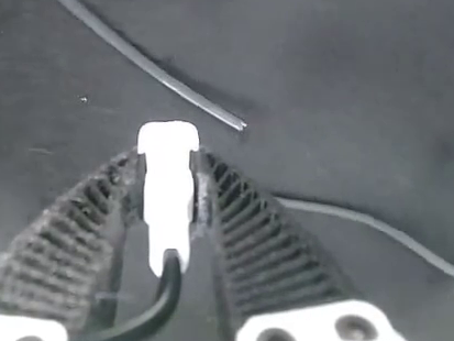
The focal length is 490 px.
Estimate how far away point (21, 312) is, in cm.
8.1
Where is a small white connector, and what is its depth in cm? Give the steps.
Location: (167, 143)
Endpoints: (144, 198), (192, 198)
Size in the image = 192 - 144 = 48 px
Real size ~ 1.2 cm
Distance = focal length * real size / size in the image = 490 * 1.2 / 48 = 12.2 cm
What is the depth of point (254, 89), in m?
0.218
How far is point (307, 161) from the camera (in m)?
0.226
